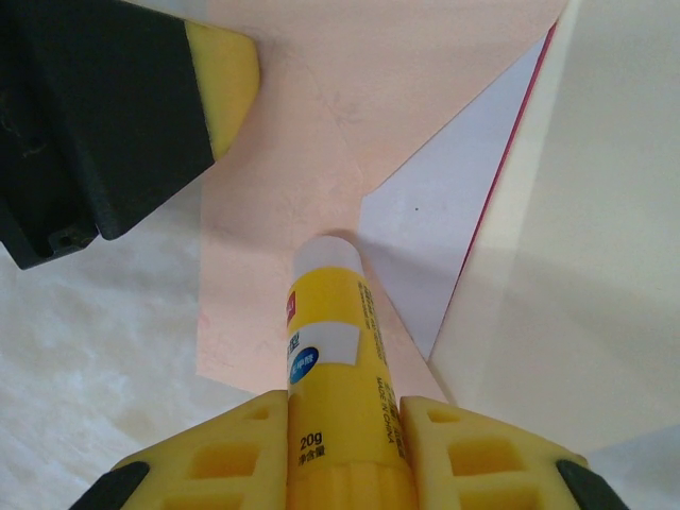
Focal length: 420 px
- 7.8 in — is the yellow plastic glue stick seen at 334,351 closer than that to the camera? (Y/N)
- Y
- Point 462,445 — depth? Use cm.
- 7.0 cm
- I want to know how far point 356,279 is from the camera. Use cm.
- 11.9 cm
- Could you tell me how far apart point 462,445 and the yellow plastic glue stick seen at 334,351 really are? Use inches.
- 1.3 in
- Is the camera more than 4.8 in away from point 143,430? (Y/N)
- Y
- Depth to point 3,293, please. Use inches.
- 8.4 in
